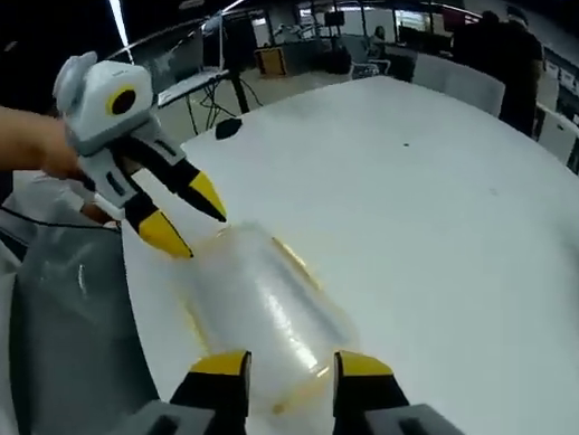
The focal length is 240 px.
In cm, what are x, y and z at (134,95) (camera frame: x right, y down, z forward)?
(-12.0, -9.9, 13.7)

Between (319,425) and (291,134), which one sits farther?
(291,134)

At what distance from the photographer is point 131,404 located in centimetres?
15.9

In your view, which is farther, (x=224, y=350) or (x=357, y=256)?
(x=357, y=256)

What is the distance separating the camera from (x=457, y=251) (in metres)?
0.258

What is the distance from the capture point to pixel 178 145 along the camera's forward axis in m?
0.199

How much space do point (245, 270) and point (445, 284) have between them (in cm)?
25.4

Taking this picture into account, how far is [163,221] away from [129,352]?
0.221 meters

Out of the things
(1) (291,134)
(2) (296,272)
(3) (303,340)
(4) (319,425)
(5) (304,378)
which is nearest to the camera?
(4) (319,425)

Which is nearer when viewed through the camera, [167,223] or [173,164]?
[167,223]

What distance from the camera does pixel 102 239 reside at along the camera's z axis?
0.353 m

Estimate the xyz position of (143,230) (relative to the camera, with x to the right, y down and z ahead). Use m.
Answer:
(-0.109, 0.008, 0.152)

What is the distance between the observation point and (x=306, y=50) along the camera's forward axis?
4262 millimetres

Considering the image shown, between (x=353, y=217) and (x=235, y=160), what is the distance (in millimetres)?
298

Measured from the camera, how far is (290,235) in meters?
0.323

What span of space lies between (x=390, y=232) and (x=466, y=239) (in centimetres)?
12.1

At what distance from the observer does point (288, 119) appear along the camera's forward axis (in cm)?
62.7

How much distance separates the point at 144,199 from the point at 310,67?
560.1cm

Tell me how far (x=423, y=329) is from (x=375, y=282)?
0.264 feet

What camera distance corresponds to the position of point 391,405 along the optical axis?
2.27 inches

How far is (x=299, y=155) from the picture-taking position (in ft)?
1.538

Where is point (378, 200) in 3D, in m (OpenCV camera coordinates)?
(0.137, -0.027, 0.346)

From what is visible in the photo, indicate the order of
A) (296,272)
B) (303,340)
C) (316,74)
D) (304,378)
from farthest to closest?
(316,74)
(296,272)
(303,340)
(304,378)
